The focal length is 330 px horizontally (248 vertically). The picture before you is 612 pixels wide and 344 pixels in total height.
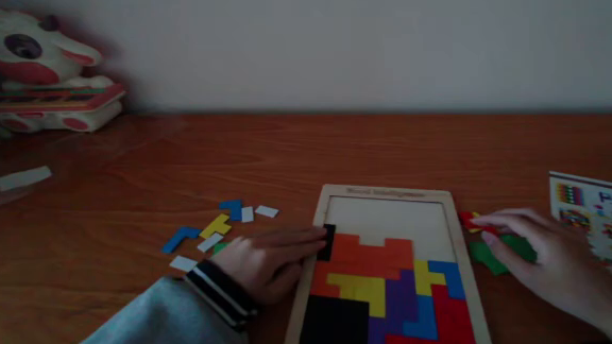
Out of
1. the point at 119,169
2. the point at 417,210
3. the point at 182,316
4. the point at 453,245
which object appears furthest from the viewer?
the point at 119,169

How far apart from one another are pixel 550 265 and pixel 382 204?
0.631 feet

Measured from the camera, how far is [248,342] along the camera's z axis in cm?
33.4

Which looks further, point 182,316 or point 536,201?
point 536,201

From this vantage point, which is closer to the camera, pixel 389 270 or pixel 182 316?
pixel 182 316

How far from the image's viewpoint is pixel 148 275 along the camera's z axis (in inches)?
16.35

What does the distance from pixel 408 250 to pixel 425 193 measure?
11.4 cm

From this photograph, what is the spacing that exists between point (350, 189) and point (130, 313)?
11.76 inches

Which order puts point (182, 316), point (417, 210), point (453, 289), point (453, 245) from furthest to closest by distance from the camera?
point (417, 210)
point (453, 245)
point (453, 289)
point (182, 316)

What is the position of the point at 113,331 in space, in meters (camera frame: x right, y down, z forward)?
(-0.155, 0.166, 0.310)

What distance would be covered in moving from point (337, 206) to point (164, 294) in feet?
0.760

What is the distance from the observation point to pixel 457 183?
0.481 meters

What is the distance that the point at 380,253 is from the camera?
1.316 feet

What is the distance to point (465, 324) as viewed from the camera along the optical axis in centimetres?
33.5

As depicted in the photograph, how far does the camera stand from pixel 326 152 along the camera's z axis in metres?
0.560

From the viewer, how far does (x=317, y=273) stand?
1.271 feet

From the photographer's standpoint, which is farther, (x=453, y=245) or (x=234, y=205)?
(x=234, y=205)

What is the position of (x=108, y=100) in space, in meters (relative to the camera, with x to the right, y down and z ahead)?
(-0.406, -0.196, 0.660)

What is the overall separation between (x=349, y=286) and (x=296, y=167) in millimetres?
241

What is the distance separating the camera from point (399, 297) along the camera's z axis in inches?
14.19

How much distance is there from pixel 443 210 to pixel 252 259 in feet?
0.828

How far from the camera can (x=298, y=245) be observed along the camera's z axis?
384 millimetres

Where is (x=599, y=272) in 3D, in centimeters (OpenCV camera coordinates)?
(25.1, 10.9, 30.1)
